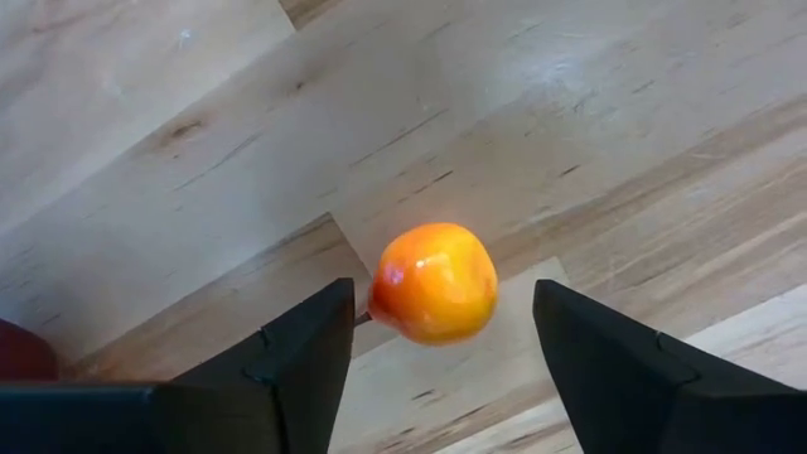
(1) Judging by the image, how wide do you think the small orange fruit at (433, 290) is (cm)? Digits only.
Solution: 3.2
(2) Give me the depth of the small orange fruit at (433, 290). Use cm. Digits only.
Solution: 10.0
